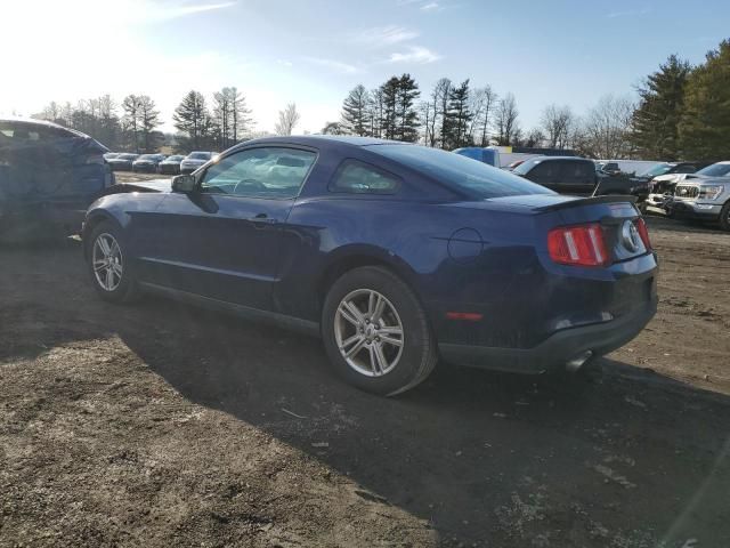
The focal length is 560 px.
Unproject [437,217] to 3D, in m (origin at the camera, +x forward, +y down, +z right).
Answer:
(3.06, -0.31, 0.40)

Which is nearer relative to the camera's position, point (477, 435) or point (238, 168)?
point (477, 435)

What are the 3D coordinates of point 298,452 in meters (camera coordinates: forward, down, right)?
(2.68, 0.86, -0.32)

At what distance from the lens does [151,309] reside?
4953 millimetres

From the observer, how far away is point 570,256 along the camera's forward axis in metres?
2.81

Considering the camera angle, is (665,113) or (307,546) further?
(665,113)

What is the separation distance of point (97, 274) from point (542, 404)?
407 cm

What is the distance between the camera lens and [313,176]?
3717 mm

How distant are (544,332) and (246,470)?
1.57 metres

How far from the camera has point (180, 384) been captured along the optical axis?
134 inches

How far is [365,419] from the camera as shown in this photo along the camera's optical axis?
3049 millimetres

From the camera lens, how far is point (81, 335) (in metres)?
4.18

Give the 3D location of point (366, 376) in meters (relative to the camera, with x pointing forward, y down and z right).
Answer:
(3.36, 0.61, 0.01)

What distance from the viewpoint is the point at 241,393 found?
332cm

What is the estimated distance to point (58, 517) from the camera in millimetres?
2115

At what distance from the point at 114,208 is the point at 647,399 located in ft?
14.7

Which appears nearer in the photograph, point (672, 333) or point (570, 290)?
point (570, 290)

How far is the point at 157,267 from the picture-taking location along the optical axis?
15.0 feet

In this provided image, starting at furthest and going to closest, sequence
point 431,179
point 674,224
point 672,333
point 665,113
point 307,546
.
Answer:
point 665,113 → point 674,224 → point 672,333 → point 431,179 → point 307,546

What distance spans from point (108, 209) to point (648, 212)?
1579 centimetres

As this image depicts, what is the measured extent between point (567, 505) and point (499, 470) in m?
0.34

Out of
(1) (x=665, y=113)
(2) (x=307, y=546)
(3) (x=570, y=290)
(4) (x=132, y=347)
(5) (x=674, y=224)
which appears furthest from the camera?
(1) (x=665, y=113)

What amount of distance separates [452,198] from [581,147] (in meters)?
82.7
